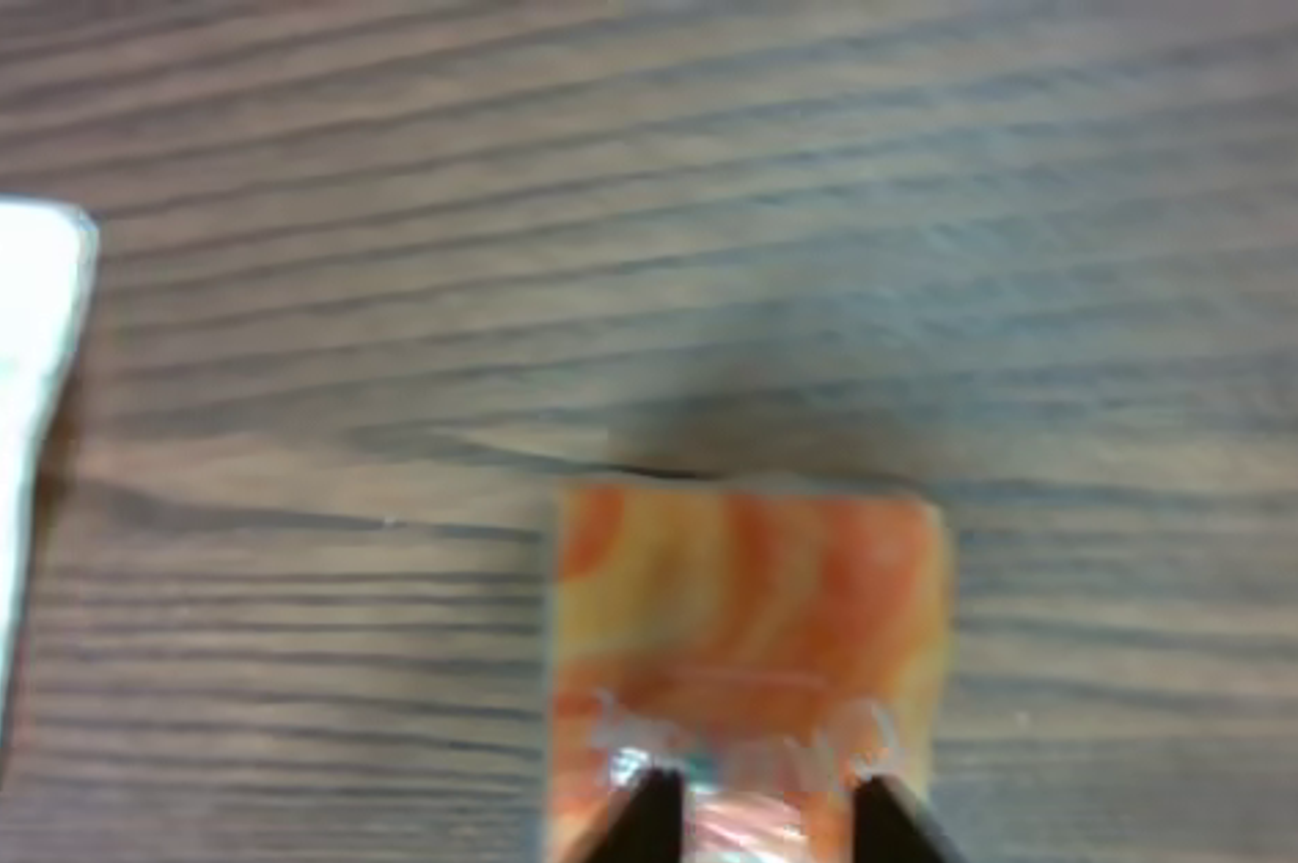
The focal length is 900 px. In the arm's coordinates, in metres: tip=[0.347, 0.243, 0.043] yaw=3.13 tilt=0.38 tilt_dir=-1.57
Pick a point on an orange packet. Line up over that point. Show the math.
Orange packet: pixel (749, 600)
Going straight down, the gripper lands at: (775, 758)
Gap right in the picture ≈ -0.003 m
Gap up in the picture ≈ 0.021 m
Picture right, in the arm's axes = (cos(yaw), sin(yaw)) = (cos(3.13), sin(3.13)) = (-1.000, 0.012)
Picture up, in the arm's axes = (-sin(yaw), cos(yaw)) = (-0.012, -1.000)
Move = gap right × picture right + gap up × picture up = -0.003 × (-1.000, 0.012) + 0.021 × (-0.012, -1.000) = (0.003, -0.021) m
Goal = tip + move = (0.347, 0.243) + (0.003, -0.021) = (0.350, 0.222) m
Length of the move = √(0.003² + (-0.021)²) = 0.021 m
Already lined up (within 0.02 m)? 0.021 ≥ 0.02, so no
